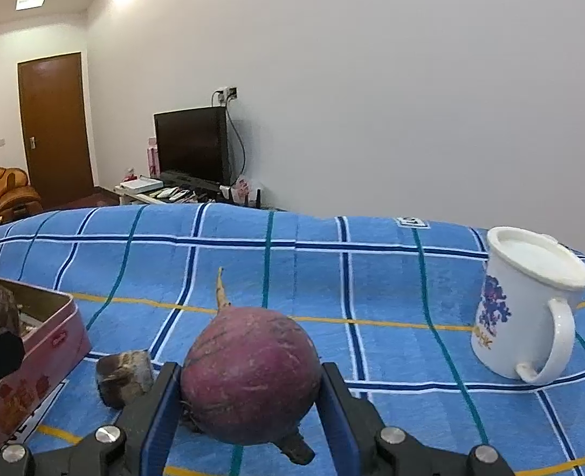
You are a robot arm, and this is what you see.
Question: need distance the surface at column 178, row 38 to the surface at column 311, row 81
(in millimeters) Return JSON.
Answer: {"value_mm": 1222}

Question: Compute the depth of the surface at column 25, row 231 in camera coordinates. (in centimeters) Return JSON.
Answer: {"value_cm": 35.0}

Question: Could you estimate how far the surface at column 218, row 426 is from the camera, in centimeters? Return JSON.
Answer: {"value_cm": 8.4}

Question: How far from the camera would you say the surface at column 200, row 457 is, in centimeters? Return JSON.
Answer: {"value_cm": 14.7}

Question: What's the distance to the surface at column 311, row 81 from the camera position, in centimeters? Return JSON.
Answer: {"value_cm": 138.1}

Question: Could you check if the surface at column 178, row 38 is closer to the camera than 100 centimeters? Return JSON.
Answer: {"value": false}

